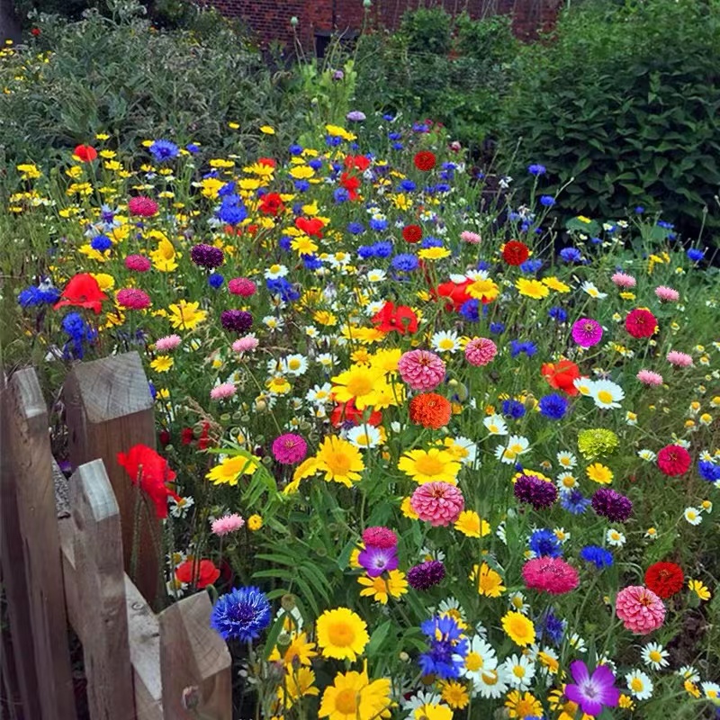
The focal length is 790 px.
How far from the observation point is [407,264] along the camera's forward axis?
2.06 meters

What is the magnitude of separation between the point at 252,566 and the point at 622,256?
98.6 inches

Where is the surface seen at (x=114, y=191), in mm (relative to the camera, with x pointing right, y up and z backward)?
(-946, 651, -3043)

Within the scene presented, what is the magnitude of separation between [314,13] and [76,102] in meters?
11.2

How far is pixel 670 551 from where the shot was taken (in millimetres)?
1843

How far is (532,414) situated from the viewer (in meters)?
1.73

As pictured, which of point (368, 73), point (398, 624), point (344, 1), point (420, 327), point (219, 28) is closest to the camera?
point (398, 624)

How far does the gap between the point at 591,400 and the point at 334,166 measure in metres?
2.09

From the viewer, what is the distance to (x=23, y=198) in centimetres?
308

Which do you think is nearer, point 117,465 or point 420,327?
point 117,465

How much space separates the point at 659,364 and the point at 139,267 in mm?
1550

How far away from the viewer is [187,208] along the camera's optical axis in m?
3.09

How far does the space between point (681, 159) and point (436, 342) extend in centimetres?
311

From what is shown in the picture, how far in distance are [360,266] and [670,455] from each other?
120 cm

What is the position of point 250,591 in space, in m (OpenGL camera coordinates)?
(-0.13, -0.27, -0.93)

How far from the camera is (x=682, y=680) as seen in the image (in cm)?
137

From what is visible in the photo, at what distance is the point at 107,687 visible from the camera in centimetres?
101

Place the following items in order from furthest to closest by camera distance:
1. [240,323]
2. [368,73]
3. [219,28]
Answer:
[219,28] → [368,73] → [240,323]

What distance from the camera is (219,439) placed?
1426mm

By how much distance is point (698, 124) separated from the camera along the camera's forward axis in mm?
4133

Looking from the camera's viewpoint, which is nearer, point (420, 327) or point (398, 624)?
point (398, 624)

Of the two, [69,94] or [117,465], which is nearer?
[117,465]

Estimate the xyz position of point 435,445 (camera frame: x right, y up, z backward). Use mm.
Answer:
(134, -153, -1403)
